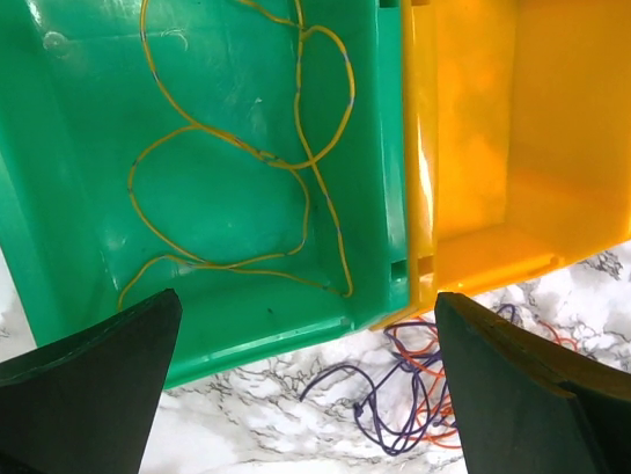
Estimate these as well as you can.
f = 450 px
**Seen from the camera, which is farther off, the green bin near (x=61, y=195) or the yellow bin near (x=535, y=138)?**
the yellow bin

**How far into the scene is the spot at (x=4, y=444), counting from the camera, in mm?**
68 mm

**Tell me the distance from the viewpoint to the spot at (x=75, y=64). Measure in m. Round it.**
0.18 m

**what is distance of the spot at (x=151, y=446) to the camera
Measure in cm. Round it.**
25 cm

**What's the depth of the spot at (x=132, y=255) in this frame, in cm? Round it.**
21 cm

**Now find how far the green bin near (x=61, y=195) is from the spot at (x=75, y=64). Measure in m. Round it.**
0.05 m

